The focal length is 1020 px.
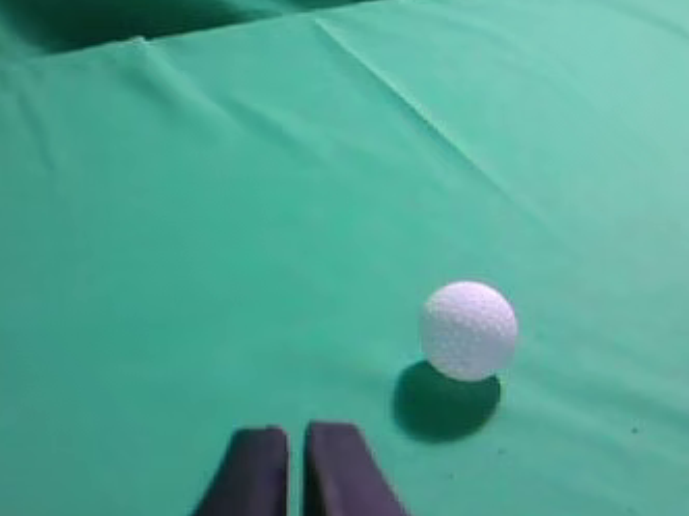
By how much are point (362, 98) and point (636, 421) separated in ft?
1.02

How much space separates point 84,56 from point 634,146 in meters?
0.37

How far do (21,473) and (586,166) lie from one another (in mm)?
344

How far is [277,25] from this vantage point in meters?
0.75

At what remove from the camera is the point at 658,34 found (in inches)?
28.60

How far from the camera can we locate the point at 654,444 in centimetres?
39.7

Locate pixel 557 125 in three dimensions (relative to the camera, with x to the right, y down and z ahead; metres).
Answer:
(0.126, -0.079, 0.614)

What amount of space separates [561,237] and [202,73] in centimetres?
28.7

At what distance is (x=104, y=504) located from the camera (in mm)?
371

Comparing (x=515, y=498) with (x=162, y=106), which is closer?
(x=515, y=498)

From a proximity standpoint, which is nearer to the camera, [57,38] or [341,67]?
[341,67]

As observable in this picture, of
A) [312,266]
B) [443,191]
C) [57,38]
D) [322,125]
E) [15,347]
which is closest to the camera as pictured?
[15,347]

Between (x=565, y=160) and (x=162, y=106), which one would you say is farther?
(x=162, y=106)

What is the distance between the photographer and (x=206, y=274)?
491 mm

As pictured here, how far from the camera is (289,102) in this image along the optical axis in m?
0.65

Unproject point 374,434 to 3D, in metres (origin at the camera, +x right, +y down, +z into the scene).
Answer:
(0.012, 0.069, 0.400)

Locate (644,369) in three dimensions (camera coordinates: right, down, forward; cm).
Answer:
(12.3, 4.6, 43.2)

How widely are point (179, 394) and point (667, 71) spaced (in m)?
0.42

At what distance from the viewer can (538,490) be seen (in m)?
0.38

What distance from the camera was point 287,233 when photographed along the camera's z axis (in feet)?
1.70

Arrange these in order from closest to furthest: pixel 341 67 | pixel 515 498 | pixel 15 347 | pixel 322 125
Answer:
pixel 515 498
pixel 15 347
pixel 322 125
pixel 341 67

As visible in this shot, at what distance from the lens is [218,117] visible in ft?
2.06

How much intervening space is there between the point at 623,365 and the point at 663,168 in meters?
0.17
